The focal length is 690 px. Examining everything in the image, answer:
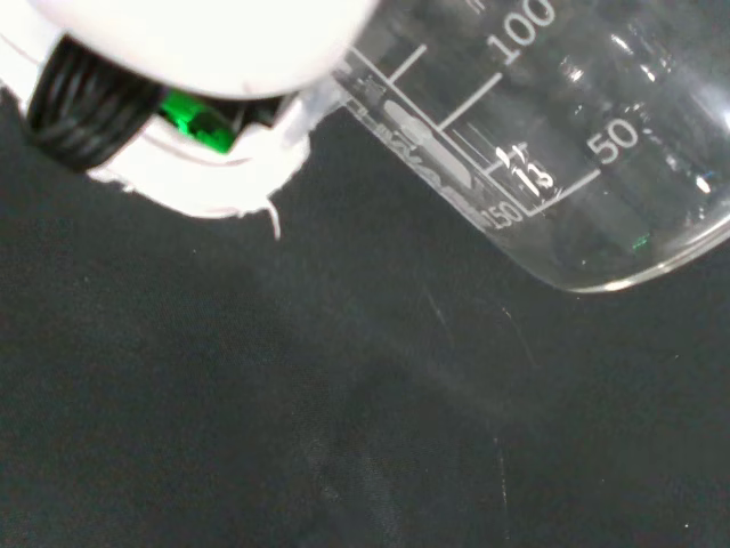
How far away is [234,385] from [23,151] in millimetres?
98

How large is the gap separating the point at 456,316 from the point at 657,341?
11.5 cm

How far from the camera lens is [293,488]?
239 millimetres

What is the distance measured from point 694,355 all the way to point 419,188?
0.559 feet

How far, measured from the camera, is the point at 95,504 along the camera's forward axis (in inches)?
8.27

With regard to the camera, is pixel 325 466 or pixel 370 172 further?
pixel 370 172

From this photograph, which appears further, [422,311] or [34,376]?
[422,311]

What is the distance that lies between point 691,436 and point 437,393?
0.146 m

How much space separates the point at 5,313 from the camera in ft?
0.676

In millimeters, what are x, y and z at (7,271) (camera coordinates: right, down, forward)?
(-107, -1, 208)

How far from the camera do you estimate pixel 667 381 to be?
1.097 feet

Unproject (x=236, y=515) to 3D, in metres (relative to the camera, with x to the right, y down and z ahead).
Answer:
(-0.043, 0.079, 0.229)

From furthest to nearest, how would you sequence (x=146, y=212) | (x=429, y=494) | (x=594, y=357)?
(x=594, y=357)
(x=429, y=494)
(x=146, y=212)

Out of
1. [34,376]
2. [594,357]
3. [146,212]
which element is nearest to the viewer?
[34,376]

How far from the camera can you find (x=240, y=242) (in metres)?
0.243

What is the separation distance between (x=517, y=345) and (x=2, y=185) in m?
0.200

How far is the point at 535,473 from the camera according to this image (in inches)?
11.39

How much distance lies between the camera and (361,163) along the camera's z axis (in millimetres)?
271

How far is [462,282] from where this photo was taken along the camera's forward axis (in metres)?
0.286

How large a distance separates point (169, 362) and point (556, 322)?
0.167m

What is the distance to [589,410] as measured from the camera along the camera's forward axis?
308 mm

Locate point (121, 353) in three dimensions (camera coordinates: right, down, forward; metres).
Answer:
(-0.077, 0.025, 0.219)
